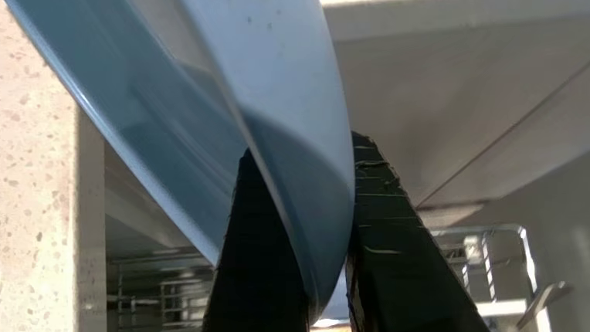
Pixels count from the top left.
<question>What's the distance to the spot at pixel (97, 267) from the camera position (centimeters)?</question>
<answer>21.8</answer>
<question>Judging from the image, how far is the spot at pixel (97, 267) from the spot at pixel (1, 35) (centimeters)?</question>
<answer>11.5</answer>
<question>I need to know if the spot at pixel (1, 35) is closer than 38 centimeters to the camera.</question>
<answer>yes</answer>
<question>Does the spot at pixel (77, 136) fall at a range of less than 11 centimeters from the camera?</question>
<answer>no</answer>
<question>What's the distance from my viewpoint to the spot at pixel (83, 161) (centimeters)?</question>
<answer>21.5</answer>
<question>distance from the spot at pixel (77, 136) to the spot at pixel (83, 161) (centimeters)?</question>
<answer>1.1</answer>
